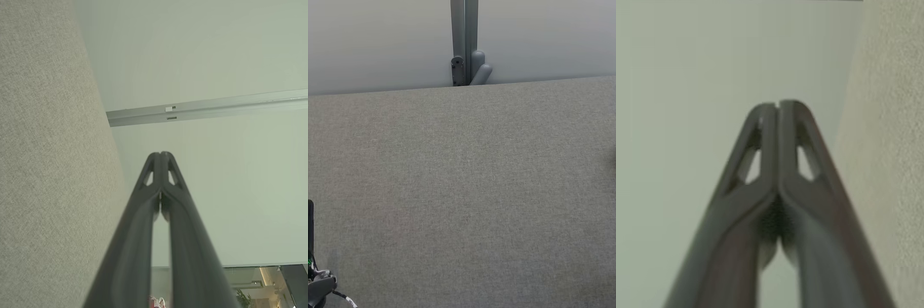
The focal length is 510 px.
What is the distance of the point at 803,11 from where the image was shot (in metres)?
0.76

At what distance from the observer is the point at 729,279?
0.225 ft

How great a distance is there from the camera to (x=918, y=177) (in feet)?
0.99

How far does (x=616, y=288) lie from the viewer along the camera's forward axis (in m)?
1.16

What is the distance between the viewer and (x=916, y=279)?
12.02 inches

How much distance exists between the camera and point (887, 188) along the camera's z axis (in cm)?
34.9

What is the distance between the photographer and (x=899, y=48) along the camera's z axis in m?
0.32

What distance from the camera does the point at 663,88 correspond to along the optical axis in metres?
0.83
